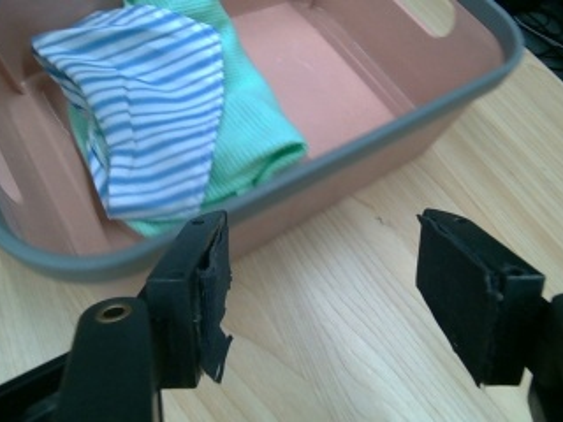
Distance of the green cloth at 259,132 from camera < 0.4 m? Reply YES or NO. YES
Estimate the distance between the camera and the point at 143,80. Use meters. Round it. 0.24 m
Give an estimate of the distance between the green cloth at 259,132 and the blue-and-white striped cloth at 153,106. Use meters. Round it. 0.06 m
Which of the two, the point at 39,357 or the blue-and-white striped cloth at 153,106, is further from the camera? the blue-and-white striped cloth at 153,106
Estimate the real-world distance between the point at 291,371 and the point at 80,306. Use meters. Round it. 0.11 m
